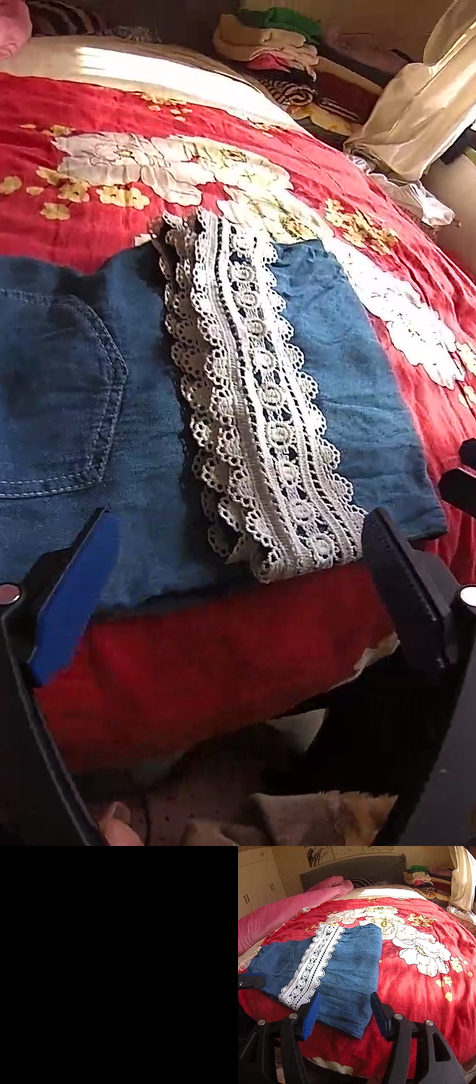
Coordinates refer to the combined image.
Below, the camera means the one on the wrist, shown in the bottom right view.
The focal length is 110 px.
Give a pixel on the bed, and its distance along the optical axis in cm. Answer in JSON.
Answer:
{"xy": [428, 992], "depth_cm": 14.9}

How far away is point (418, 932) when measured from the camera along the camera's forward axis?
265 millimetres

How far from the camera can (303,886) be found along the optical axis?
182.3cm

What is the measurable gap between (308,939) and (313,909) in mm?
508

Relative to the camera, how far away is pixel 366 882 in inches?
55.01

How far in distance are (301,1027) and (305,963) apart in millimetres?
158

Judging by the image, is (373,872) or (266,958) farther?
(373,872)

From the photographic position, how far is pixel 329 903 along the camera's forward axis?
628 mm

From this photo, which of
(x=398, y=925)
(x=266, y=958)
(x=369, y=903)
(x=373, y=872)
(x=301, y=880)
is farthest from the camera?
(x=301, y=880)

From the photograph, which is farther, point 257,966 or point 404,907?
point 404,907

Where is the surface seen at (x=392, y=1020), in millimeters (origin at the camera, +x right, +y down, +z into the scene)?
(28, 41, 74)

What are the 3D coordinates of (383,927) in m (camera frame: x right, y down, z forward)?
(0.077, -0.105, 0.303)

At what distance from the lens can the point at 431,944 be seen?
22.5 centimetres

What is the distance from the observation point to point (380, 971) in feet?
0.640

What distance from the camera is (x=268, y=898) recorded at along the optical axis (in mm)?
1673

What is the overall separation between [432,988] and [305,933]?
1.373ft

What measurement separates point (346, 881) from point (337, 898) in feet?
2.528

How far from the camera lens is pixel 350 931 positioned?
24.9cm
